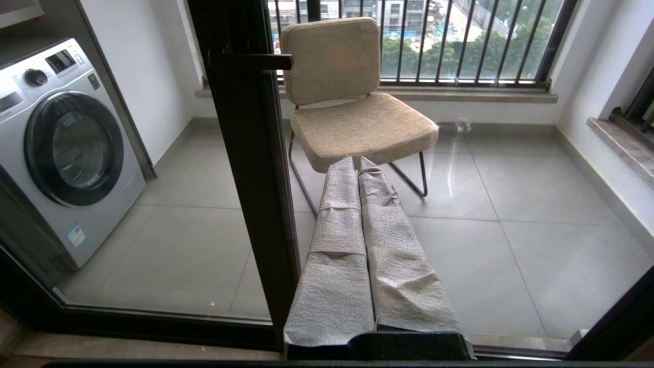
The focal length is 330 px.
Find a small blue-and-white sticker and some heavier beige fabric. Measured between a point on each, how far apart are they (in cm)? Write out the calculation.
Small blue-and-white sticker: pixel (75, 234), depth ~ 137.4 cm
Heavier beige fabric: pixel (332, 46), depth ~ 162.2 cm
Gap across the image ~ 139.2 cm
Depth gap = 162.2 - 137.4 = 24.8 cm
Total distance = sqrt(gap across the image**2 + depth gap**2) = sqrt(139.2**2 + 24.8**2) = 141.4 cm
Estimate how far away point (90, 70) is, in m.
1.413
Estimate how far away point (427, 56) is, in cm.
198.6
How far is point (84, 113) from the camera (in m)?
1.372
